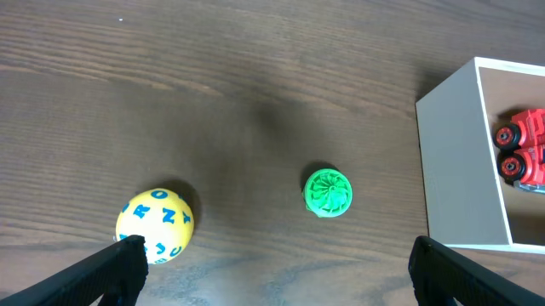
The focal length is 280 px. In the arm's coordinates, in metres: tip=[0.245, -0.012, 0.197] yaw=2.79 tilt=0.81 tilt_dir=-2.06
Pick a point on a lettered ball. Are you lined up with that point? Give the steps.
Lettered ball: at (156, 216)
Going straight down, the gripper lands at: (244, 251)
Gap right in the picture ≈ -0.078 m
Gap up in the picture ≈ 0.027 m
Picture right, in the arm's axes = (cos(yaw), sin(yaw)) = (cos(2.79), sin(2.79)) = (-0.939, 0.344)
Picture up, in the arm's axes = (-sin(yaw), cos(yaw)) = (-0.344, -0.939)
Move = gap right * picture right + gap up * picture up = -0.078 * (-0.939, 0.344) + 0.027 * (-0.344, -0.939) = (0.064, -0.052) m
Target = tip + move = (0.245, -0.012) + (0.064, -0.052) = (0.309, -0.064) m
Length of the move = sqrt(0.064^2 + (-0.052)^2) = 0.082 m
Lined up (within 0.02 m)? 0.082 >= 0.02, so no
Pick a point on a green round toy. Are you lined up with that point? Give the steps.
Green round toy: at (328, 188)
Going straight down, the gripper lands at: (244, 251)
Gap right in the picture ≈ 0.084 m
Gap up in the picture ≈ 0.065 m
Picture right, in the arm's axes = (cos(yaw), sin(yaw)) = (cos(2.79), sin(2.79)) = (-0.939, 0.344)
Picture up, in the arm's axes = (-sin(yaw), cos(yaw)) = (-0.344, -0.939)
Move = gap right * picture right + gap up * picture up = 0.084 * (-0.939, 0.344) + 0.065 * (-0.344, -0.939) = (-0.101, -0.032) m
Target = tip + move = (0.245, -0.012) + (-0.101, -0.032) = (0.144, -0.044) m
Length of the move = sqrt((-0.101)^2 + (-0.032)^2) = 0.106 m
Lined up (within 0.02 m)? 0.106 >= 0.02, so no
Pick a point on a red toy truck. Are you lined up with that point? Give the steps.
Red toy truck: at (521, 134)
Going straight down, the gripper lands at: (244, 251)
Gap right in the picture ≈ 0.335 m
Gap up in the picture ≈ 0.139 m
Picture right, in the arm's axes = (cos(yaw), sin(yaw)) = (cos(2.79), sin(2.79)) = (-0.939, 0.344)
Picture up, in the arm's axes = (-sin(yaw), cos(yaw)) = (-0.344, -0.939)
Move = gap right * picture right + gap up * picture up = 0.335 * (-0.939, 0.344) + 0.139 * (-0.344, -0.939) = (-0.362, -0.015) m
Target = tip + move = (0.245, -0.012) + (-0.362, -0.015) = (-0.117, -0.027) m
Length of the move = sqrt((-0.362)^2 + (-0.015)^2) = 0.362 m
Lined up (within 0.02 m)? 0.362 >= 0.02, so no
